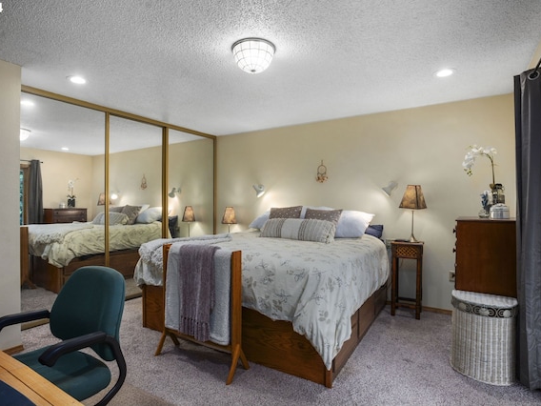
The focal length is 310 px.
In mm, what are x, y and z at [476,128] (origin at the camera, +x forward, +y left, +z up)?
(3475, -2268, 823)

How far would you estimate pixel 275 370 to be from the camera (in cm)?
230

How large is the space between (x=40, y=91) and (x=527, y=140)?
14.0 ft

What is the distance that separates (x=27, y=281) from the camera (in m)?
3.08

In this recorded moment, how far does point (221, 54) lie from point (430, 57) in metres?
1.68

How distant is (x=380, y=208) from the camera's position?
13.1 ft

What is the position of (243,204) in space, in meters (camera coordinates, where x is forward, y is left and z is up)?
(5.20, 0.46, -0.02)

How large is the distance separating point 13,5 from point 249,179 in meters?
3.61

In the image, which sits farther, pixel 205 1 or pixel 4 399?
pixel 205 1

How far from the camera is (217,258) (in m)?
2.25

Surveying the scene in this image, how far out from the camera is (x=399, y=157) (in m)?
3.88

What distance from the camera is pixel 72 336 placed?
152 cm

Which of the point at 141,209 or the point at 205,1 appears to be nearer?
the point at 205,1

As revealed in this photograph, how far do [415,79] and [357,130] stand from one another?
1226 mm

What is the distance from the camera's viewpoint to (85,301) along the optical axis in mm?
1530

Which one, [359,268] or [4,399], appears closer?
[4,399]

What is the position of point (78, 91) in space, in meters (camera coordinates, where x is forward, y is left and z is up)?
(3.21, 2.01, 1.17)

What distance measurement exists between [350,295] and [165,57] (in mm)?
2339

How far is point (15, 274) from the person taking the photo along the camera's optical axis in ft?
8.58

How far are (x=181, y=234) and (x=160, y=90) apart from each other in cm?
235

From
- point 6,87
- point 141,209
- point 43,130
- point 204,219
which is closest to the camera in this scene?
point 6,87

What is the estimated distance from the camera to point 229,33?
2.16 meters

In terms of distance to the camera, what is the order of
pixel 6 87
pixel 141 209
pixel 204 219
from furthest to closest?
pixel 204 219 > pixel 141 209 > pixel 6 87
